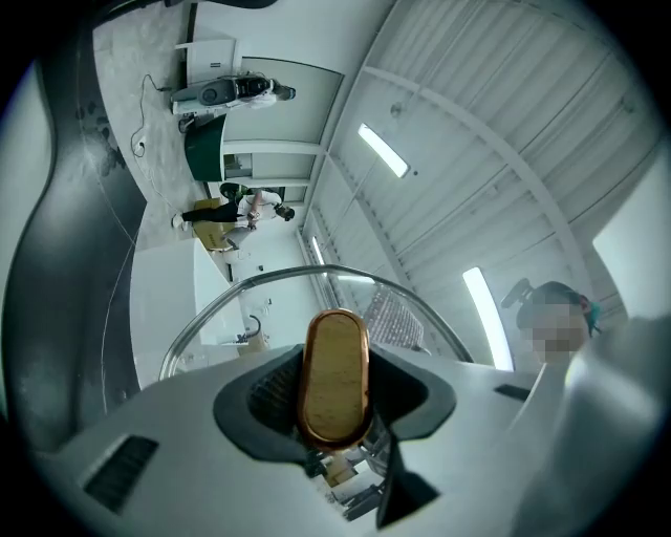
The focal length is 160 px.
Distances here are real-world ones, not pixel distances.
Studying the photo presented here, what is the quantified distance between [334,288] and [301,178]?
3044mm

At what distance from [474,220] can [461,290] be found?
2.603ft

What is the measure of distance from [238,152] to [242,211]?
1.586 metres

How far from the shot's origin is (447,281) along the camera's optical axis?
1707 mm

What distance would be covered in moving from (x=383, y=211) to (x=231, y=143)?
3080mm

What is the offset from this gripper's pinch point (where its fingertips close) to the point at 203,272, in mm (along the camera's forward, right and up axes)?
(864, -977, 6)

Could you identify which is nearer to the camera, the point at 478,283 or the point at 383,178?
the point at 478,283

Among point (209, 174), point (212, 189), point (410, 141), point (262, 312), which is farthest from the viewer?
point (262, 312)

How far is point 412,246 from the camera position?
2.062 meters

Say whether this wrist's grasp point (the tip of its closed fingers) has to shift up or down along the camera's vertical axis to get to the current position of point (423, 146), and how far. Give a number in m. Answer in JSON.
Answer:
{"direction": "up", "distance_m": 1.538}

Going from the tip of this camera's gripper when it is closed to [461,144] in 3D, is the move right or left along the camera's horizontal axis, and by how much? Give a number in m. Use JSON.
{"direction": "right", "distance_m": 1.323}

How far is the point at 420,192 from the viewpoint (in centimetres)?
177.4

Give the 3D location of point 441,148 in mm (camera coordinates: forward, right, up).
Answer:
(1351, 1214, 1339)

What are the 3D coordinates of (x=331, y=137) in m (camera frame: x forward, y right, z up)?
(2.899, -0.073, 2.791)

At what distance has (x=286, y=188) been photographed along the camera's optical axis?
384.7 cm

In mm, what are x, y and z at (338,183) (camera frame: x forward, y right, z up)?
(3334, 66, 1872)

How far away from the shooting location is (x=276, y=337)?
3.864 meters

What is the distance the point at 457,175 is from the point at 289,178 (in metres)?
3.591

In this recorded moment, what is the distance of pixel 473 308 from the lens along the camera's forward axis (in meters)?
1.442

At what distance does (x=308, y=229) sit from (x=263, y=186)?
75.88 inches

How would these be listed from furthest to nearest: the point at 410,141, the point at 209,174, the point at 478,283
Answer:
the point at 209,174 → the point at 410,141 → the point at 478,283

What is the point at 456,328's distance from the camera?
1.649 m

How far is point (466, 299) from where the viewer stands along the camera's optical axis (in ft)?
4.970

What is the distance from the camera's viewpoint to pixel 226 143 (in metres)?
2.163

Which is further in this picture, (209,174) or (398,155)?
(209,174)

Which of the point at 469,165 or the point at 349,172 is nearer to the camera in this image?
the point at 469,165

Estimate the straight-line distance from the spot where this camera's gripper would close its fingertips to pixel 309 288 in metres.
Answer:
4.740
